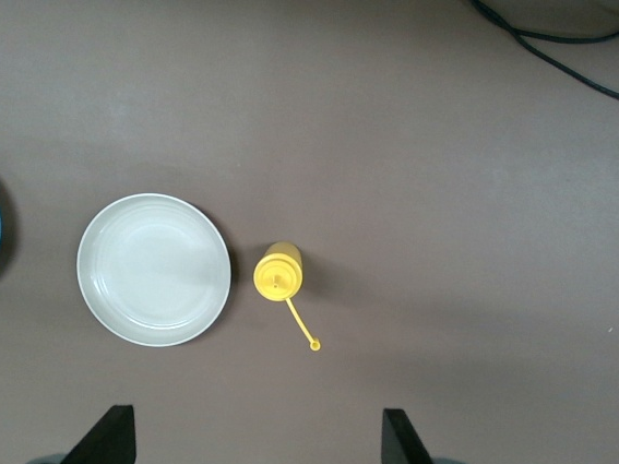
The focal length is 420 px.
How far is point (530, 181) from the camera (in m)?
0.526
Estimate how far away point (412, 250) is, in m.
0.544
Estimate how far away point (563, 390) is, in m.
0.566
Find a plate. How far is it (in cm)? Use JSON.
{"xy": [152, 262], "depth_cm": 55.2}
